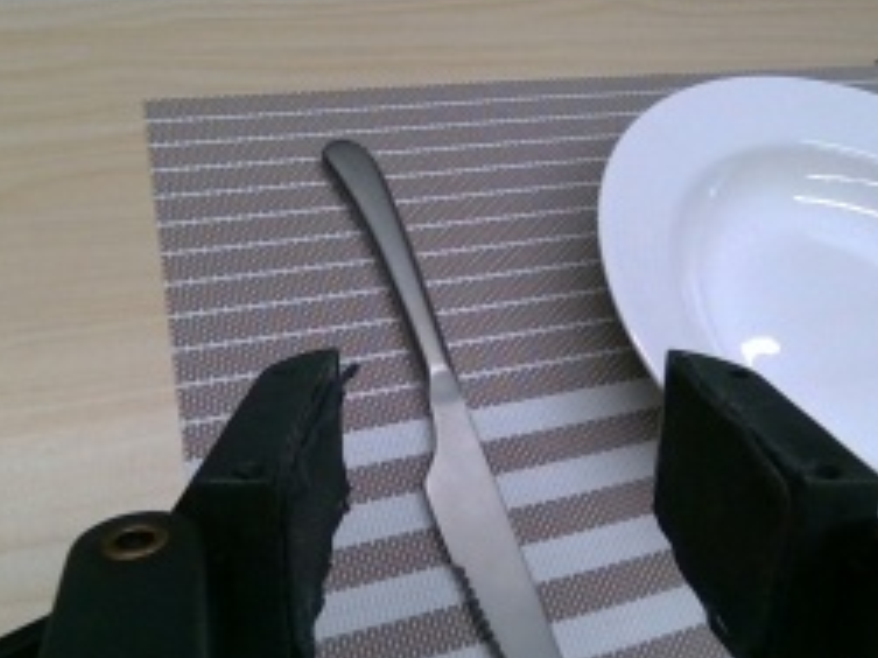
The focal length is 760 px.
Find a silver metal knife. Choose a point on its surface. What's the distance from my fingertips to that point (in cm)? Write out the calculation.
Where the fingertips would meet: at (505, 425), depth ≈ 11.4 cm
Silver metal knife: at (470, 509), depth ≈ 21.9 cm
Forward = object depth - fingertip depth = 21.9 - 11.4 = 10.5 cm
Right of the fingertips ≈ -0.1 cm
Down from the fingertips ≈ 3.1 cm
Distance = √(forward² + right² + down²) = √(10.5² + (-0.1)² + 3.1²) = 10.9 cm
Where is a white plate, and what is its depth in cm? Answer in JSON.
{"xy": [841, 246], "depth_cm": 29.7}
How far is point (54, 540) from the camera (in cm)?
19.6
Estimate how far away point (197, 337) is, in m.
0.235
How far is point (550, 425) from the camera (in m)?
0.240
